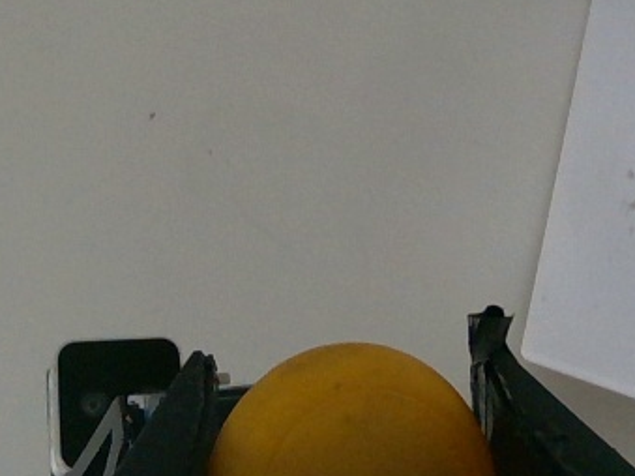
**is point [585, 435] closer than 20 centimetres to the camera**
Yes.

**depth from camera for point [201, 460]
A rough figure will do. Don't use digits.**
Eight centimetres.

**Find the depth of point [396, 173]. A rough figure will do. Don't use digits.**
Seventy-seven centimetres.

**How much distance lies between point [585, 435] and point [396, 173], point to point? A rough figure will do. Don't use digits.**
Seventy centimetres.

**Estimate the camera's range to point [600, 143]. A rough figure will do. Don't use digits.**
Seventy centimetres.

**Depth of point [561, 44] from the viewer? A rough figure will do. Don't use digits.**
Eighty centimetres.

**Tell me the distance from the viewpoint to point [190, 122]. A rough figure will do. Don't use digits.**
Seventy-five centimetres.

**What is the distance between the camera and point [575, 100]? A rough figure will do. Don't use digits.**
Seventy-seven centimetres.

